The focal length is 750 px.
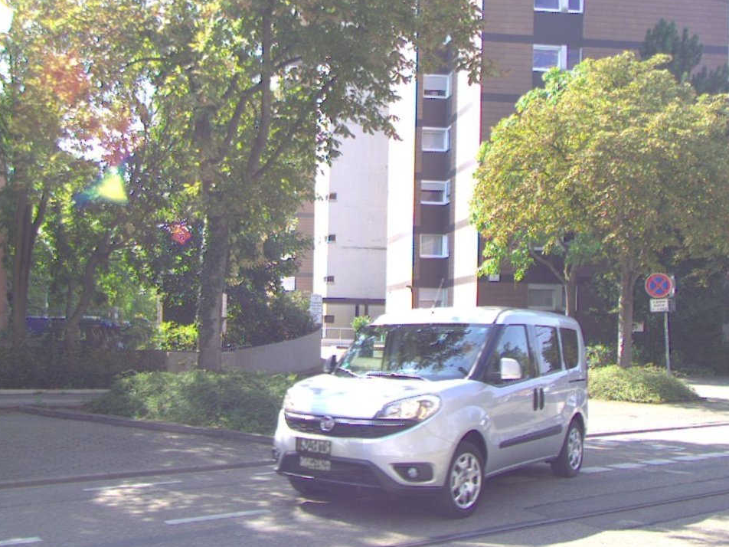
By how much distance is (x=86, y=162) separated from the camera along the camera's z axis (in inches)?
761

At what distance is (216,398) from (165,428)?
45.6 inches

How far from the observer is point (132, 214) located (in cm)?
1800

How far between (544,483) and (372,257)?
4562cm

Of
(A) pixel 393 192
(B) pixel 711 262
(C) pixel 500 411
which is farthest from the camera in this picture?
(A) pixel 393 192

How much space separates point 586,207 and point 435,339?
1395 cm

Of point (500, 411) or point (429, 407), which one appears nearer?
point (429, 407)

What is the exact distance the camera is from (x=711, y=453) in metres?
10.4

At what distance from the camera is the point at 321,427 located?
255 inches

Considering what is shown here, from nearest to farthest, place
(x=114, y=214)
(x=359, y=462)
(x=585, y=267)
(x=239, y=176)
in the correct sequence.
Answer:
1. (x=359, y=462)
2. (x=239, y=176)
3. (x=114, y=214)
4. (x=585, y=267)

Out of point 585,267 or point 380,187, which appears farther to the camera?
point 380,187

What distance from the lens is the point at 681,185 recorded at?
73.1 ft

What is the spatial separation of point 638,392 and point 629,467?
1093 cm

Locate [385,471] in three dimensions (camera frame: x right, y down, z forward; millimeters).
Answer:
(168, 1588, 6284)

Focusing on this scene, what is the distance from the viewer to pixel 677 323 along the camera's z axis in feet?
105

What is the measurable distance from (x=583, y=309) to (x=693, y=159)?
1987 cm

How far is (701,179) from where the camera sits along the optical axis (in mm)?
19057

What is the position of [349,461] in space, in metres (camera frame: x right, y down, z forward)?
(-0.13, 1.56, 6.45)

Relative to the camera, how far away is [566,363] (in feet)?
28.4

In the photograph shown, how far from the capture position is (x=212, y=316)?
43.0 ft

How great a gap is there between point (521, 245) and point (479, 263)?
1916mm

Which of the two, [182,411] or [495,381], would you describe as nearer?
[495,381]

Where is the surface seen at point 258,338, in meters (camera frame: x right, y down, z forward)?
(-4.20, 2.44, 29.25)
